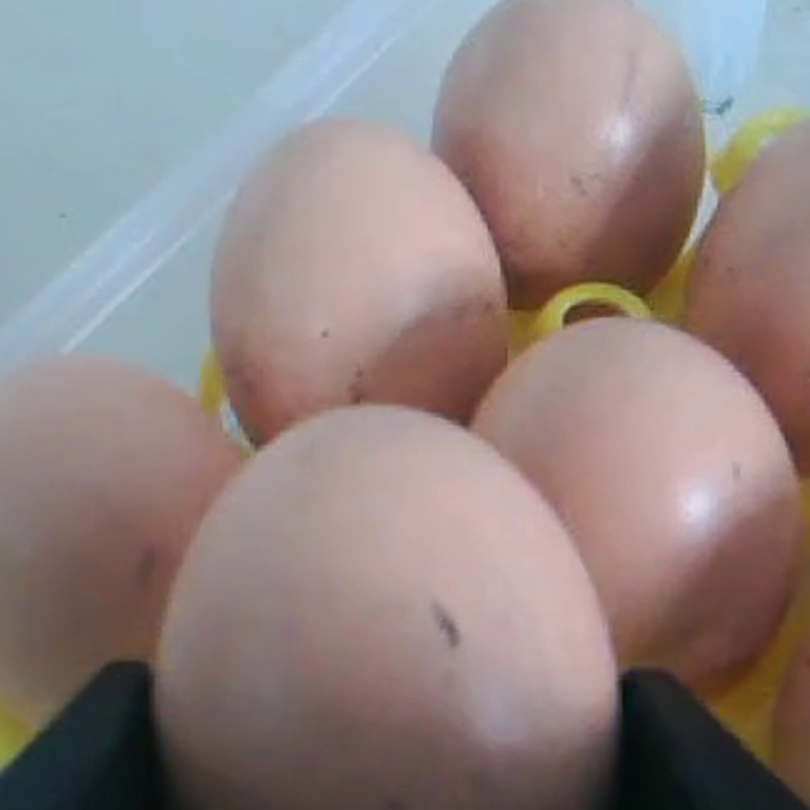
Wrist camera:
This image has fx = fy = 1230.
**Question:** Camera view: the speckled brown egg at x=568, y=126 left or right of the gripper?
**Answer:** right

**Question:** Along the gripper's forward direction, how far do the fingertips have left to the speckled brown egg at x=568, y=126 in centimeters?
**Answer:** about 7.7 centimeters

